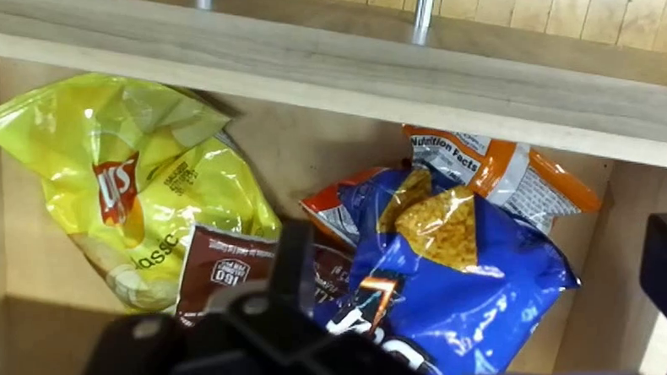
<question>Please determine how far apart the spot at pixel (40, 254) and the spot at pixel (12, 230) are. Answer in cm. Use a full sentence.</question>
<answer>The estimated distance from the spot at pixel (12, 230) to the spot at pixel (40, 254) is 2.1 cm.</answer>
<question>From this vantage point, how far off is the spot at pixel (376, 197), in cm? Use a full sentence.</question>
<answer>Along the camera's viewing axis, the spot at pixel (376, 197) is 29.1 cm out.</answer>
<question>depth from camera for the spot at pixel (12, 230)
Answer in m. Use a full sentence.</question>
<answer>The range from the camera to the spot at pixel (12, 230) is 0.380 m.</answer>
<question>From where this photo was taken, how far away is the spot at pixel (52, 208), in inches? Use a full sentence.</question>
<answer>The spot at pixel (52, 208) appears at a camera distance of 13.1 in.</answer>
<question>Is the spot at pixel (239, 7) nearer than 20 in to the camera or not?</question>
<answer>Yes.</answer>
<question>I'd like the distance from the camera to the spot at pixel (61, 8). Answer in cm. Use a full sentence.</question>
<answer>The spot at pixel (61, 8) appears at a camera distance of 22.4 cm.</answer>
